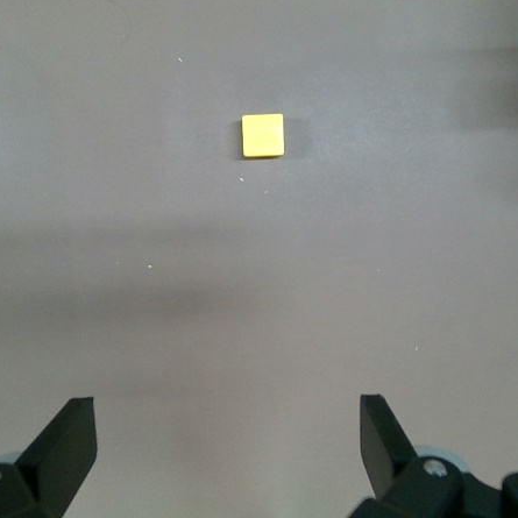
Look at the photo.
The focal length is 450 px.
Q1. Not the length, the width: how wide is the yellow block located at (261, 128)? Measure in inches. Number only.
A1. 1.9

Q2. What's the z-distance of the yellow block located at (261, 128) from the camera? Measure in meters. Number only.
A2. 0.547

